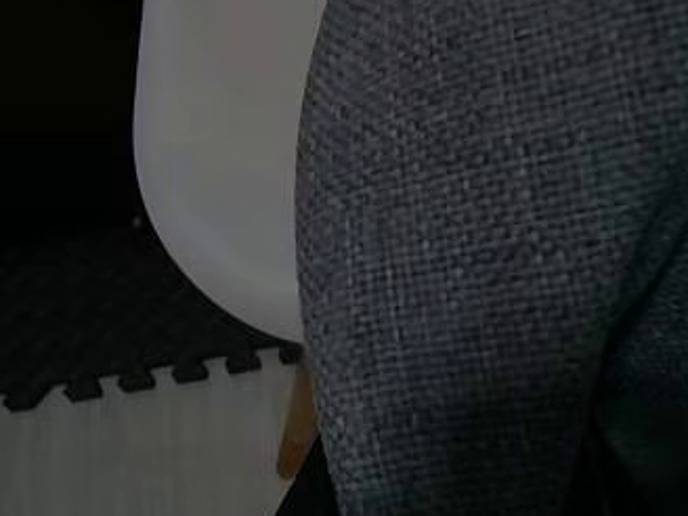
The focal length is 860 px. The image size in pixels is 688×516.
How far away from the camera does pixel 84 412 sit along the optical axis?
860 millimetres

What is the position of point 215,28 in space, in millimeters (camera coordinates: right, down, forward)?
(-79, -142, 529)

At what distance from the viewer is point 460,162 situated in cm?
6.4

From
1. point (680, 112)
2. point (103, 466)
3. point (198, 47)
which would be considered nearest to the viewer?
point (680, 112)

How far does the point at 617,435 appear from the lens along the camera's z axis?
3.27 inches

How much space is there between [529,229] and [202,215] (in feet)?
1.328

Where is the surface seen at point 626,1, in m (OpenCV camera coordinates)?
(0.021, -0.019, 0.062)

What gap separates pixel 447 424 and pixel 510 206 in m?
0.017

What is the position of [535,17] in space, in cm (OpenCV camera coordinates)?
(1.4, -1.8, 6.4)

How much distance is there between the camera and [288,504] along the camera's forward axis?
7.9 centimetres

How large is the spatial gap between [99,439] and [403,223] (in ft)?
2.750

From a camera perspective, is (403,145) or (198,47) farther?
(198,47)

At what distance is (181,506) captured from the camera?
2.651 ft

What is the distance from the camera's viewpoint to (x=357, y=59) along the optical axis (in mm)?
71

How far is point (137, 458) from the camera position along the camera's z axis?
0.834 m

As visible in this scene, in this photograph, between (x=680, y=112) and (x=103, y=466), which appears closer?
(x=680, y=112)

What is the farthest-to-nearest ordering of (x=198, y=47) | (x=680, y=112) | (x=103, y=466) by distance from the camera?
1. (x=103, y=466)
2. (x=198, y=47)
3. (x=680, y=112)

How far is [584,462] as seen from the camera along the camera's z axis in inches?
2.99

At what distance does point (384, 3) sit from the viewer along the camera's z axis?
0.229 ft

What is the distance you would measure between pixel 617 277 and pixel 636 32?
0.018 m

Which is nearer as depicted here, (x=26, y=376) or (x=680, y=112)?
(x=680, y=112)

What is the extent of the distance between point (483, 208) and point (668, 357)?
0.027 meters
